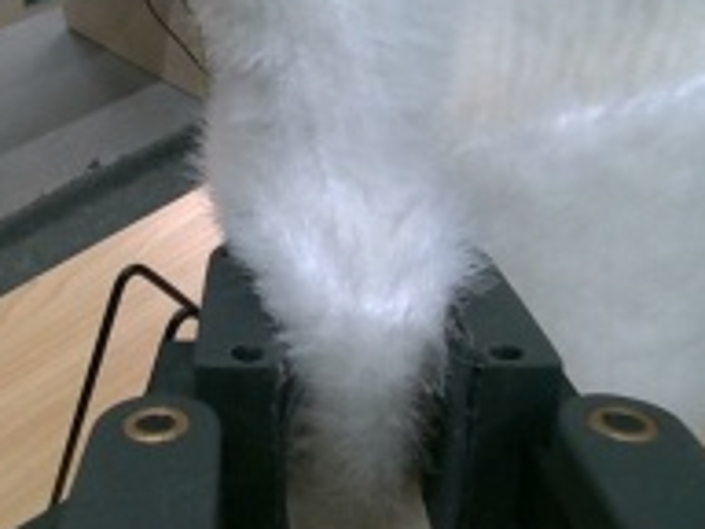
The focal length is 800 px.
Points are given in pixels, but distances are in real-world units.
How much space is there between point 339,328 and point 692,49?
6.2cm

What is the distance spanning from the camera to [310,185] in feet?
0.294

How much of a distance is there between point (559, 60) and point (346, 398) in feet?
0.164

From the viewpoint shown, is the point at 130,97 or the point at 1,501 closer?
the point at 1,501

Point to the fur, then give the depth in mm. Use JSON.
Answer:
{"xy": [585, 53], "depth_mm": 104}

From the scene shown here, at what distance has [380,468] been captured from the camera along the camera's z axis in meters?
0.096

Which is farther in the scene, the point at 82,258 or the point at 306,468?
the point at 82,258

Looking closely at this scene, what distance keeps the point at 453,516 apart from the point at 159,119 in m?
1.719

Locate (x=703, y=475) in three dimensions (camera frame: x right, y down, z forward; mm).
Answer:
(27, 17, 66)

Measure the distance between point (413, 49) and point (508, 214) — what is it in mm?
33

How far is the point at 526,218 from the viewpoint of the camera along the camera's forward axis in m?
0.114

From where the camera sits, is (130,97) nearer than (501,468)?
No

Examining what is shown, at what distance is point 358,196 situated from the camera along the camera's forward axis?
90mm

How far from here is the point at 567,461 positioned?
7.0cm

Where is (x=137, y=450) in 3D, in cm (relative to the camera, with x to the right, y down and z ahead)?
(-1.8, 1.6, 6.6)

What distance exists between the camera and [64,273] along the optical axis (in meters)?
0.490

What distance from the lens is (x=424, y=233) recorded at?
9.3 cm

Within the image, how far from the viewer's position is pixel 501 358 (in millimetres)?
82
